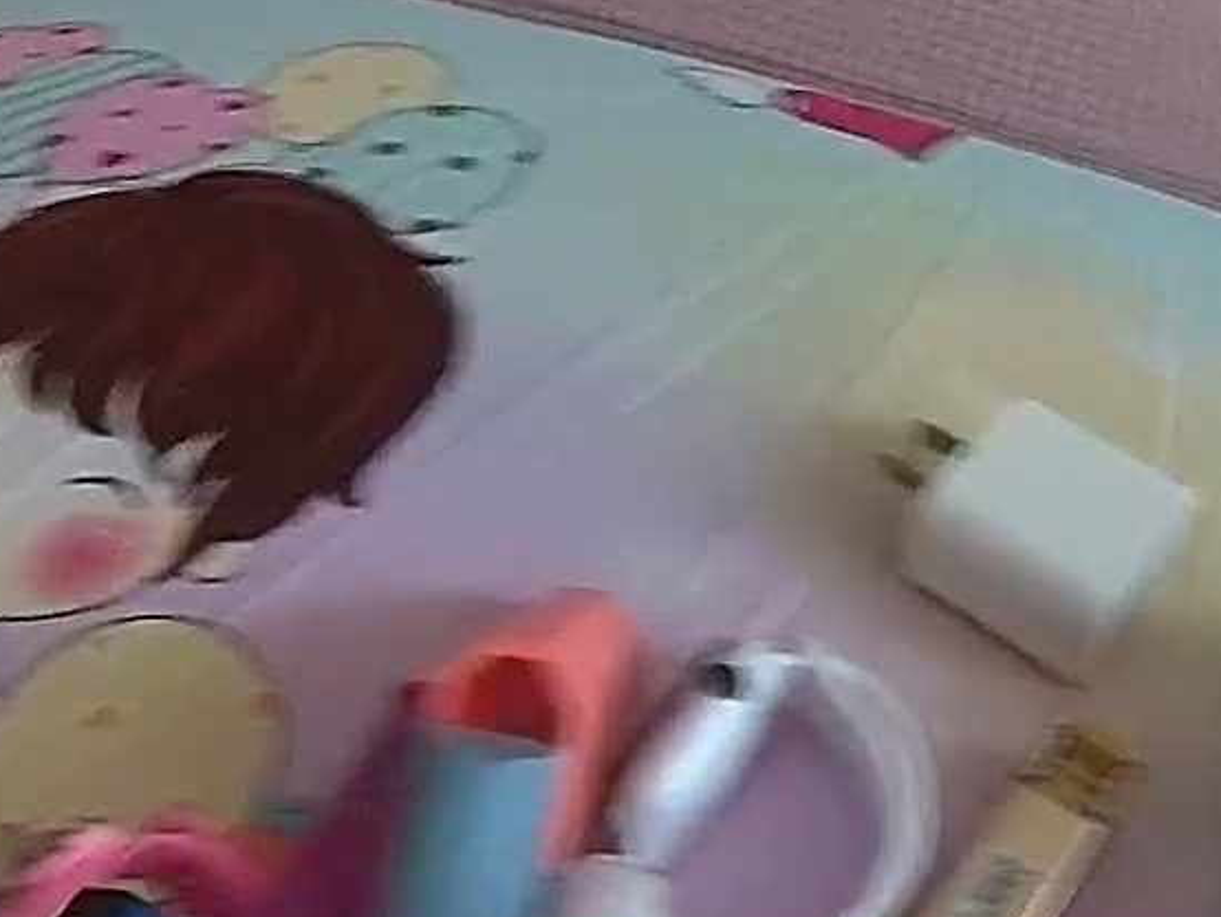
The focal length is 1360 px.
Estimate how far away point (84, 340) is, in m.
0.288
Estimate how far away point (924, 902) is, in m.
0.215
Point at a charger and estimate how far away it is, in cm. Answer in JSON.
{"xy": [1043, 530], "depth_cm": 24.4}
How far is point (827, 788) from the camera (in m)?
0.231
